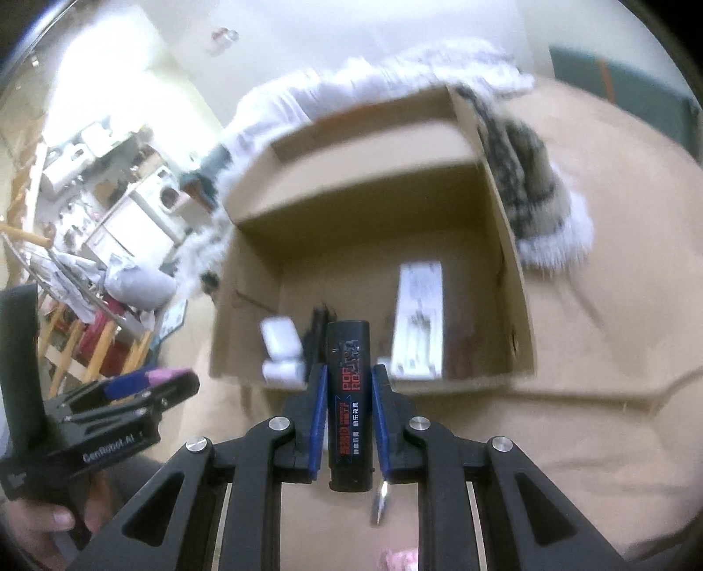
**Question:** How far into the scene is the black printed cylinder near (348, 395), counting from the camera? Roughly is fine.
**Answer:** 4 inches

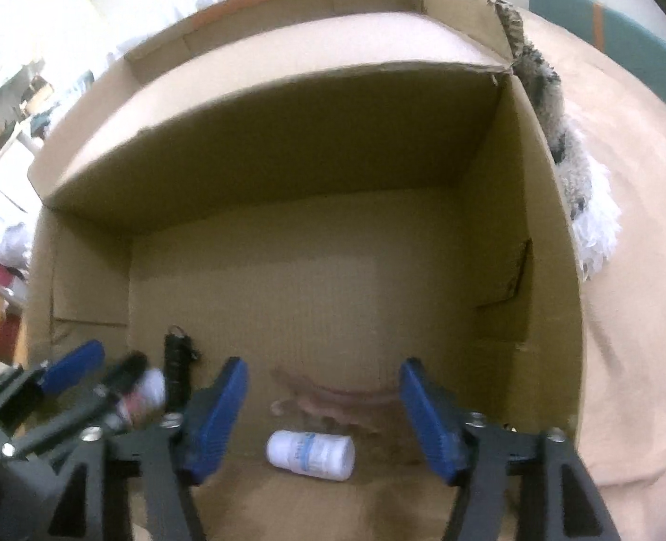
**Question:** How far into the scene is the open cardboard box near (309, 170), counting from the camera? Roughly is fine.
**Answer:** 6 inches

